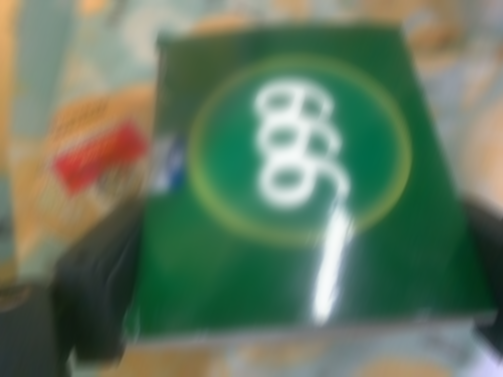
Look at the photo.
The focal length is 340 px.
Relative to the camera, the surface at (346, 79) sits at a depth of 0.08 m.
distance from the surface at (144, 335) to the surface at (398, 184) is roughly 0.06 m
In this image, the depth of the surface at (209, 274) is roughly 0.07 m.
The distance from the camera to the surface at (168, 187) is 0.08 m.
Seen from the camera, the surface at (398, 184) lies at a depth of 0.07 m.
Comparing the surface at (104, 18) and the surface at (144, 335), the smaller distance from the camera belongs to the surface at (144, 335).
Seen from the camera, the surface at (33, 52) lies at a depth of 0.17 m.
